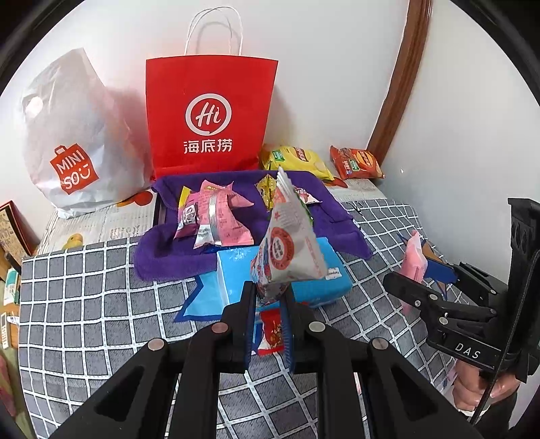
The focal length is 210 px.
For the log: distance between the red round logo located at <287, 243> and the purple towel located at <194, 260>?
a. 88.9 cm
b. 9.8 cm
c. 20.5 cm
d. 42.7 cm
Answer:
c. 20.5 cm
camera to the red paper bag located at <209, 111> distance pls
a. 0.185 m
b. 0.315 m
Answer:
b. 0.315 m
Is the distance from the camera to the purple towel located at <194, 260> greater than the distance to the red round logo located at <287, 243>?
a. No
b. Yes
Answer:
b. Yes
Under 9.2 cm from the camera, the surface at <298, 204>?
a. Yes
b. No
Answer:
a. Yes
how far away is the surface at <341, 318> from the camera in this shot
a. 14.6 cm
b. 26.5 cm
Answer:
b. 26.5 cm
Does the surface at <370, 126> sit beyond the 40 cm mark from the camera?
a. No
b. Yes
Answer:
b. Yes
